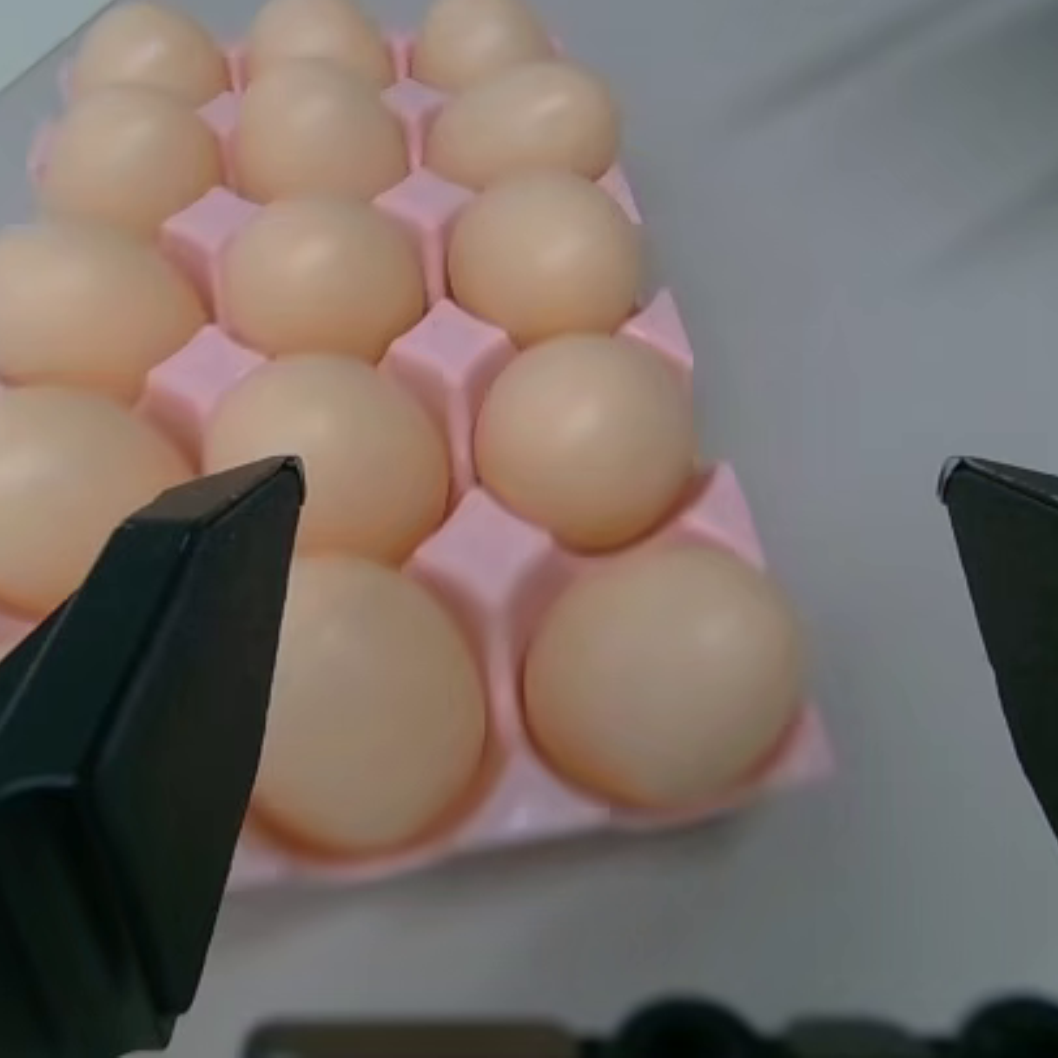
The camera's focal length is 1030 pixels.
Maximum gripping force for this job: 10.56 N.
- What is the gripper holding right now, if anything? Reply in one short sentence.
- The gripper is open and isn't holding anything.
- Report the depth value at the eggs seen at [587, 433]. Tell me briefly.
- About 0.173 m.
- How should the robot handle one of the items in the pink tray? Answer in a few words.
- Grip gently; the shell can crack.
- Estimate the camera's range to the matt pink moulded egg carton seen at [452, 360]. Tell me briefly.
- Estimated at 0.199 m.
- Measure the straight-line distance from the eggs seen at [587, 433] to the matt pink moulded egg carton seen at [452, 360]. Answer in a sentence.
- My estimate is 0.038 m.
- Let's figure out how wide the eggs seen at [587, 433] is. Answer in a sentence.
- That'd be about 0.039 m.
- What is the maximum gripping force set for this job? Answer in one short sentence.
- The maximum gripping force is 10.56 N.
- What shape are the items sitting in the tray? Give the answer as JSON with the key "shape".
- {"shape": "oval"}
